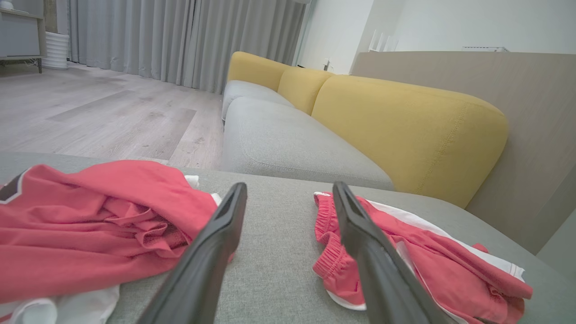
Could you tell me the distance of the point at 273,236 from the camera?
0.265 m

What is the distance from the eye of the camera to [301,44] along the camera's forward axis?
10.319ft

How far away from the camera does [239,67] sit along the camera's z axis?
2587 mm

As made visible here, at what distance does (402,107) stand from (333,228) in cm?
78.4

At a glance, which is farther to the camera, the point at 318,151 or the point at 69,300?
the point at 318,151

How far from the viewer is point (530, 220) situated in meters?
0.680

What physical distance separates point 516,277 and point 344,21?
235.4 cm

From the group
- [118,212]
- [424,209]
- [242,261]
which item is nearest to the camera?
[118,212]

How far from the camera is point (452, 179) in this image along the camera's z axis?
74.2 centimetres

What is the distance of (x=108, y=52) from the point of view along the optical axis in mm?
2841

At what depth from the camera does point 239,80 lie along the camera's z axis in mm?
2642

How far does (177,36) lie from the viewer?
2.979 metres

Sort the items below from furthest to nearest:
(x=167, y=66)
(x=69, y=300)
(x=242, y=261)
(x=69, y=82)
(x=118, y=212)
(x=167, y=66) → (x=69, y=82) → (x=242, y=261) → (x=118, y=212) → (x=69, y=300)

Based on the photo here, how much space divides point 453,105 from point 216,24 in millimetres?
3372

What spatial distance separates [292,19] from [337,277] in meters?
3.873

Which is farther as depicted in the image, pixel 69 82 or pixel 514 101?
pixel 69 82

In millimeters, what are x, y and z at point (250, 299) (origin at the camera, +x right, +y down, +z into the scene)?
(-32, 110, 188)

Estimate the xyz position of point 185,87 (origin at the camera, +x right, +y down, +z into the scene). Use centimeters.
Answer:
(-148.8, -123.4, 317.6)

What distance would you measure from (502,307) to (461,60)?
113.7 centimetres

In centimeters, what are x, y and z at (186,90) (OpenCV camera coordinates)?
(-136.9, -110.8, 296.4)

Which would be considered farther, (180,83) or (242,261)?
(180,83)

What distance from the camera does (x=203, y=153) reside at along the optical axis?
4.347ft

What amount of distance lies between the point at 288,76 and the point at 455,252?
240.1 cm
